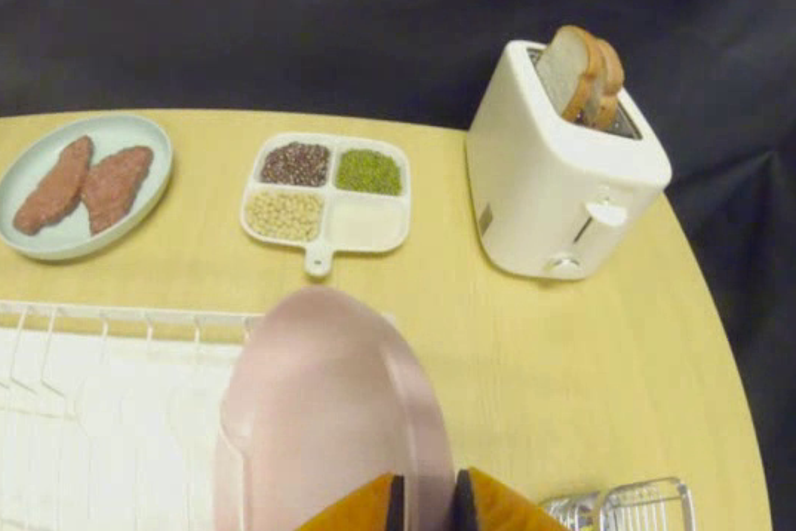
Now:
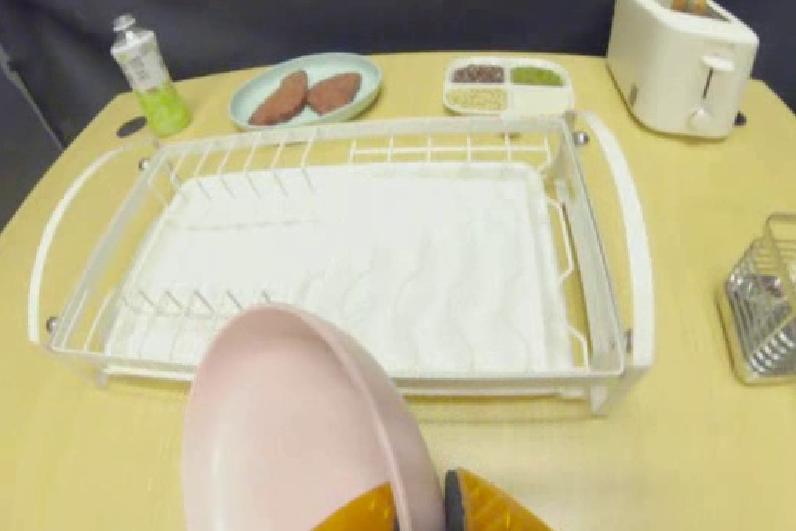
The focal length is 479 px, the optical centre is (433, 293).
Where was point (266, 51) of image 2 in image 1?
[62, 92]
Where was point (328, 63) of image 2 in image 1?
[120, 127]
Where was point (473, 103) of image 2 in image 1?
[277, 222]
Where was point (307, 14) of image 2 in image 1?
[116, 47]
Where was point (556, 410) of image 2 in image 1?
out of view
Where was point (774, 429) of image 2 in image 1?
out of view
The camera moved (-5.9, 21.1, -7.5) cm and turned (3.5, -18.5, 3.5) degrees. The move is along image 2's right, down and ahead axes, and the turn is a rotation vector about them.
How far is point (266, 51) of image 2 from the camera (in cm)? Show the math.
Same point in image 1: (62, 92)
Lens distortion: too large to triangulate
Depth by eye: about 67.7 cm
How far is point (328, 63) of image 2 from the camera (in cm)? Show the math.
Same point in image 1: (120, 127)
Lens distortion: too large to triangulate
Depth by eye: about 62.9 cm
